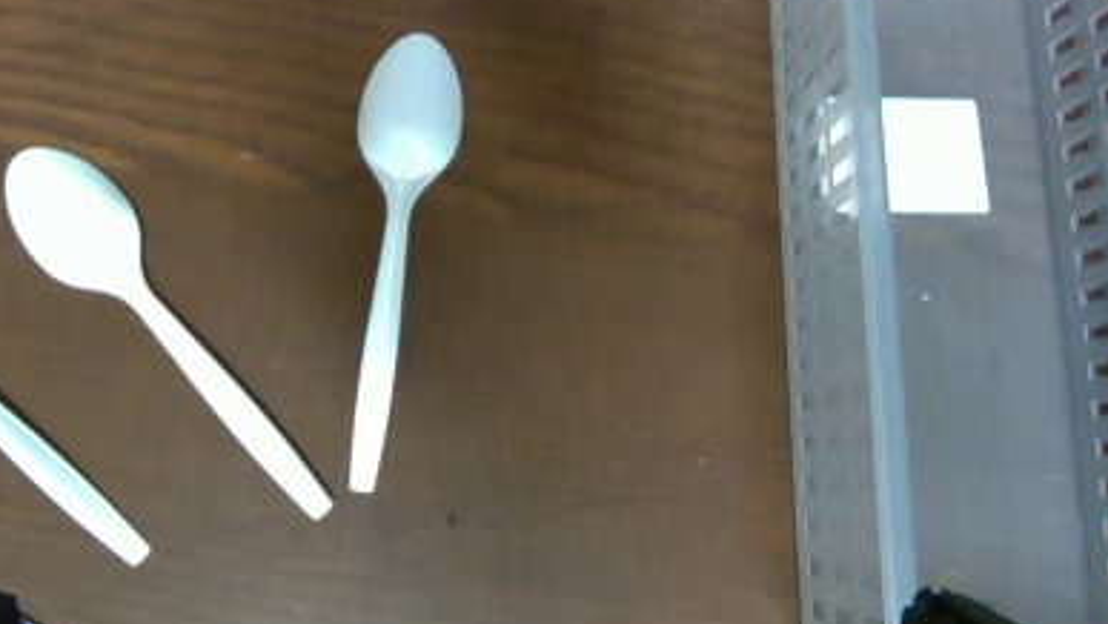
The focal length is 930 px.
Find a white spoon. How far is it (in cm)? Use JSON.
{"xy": [410, 110], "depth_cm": 33.8}
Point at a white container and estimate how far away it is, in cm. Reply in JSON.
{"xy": [1072, 399], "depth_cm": 33.3}
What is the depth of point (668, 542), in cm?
31.8
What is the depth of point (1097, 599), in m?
0.319
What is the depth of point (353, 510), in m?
0.315
